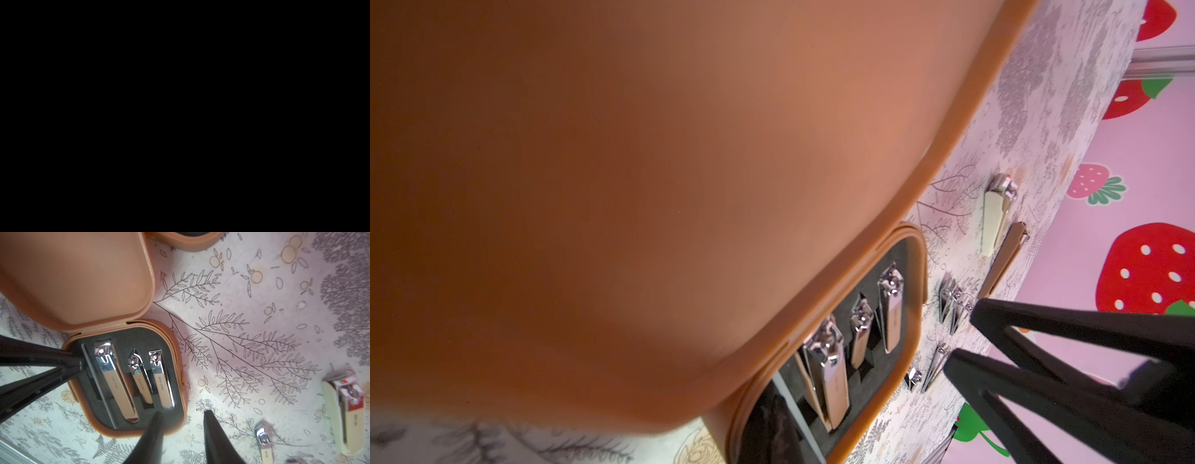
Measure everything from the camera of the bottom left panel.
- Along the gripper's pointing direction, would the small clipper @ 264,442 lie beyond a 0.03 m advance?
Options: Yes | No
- No
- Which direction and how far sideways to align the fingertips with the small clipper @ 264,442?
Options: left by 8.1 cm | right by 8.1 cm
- right by 8.1 cm
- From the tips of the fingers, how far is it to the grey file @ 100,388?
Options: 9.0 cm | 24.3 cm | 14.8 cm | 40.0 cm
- 9.0 cm
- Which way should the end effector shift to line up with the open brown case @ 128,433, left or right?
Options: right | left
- left
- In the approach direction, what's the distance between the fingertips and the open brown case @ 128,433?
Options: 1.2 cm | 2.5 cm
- 2.5 cm
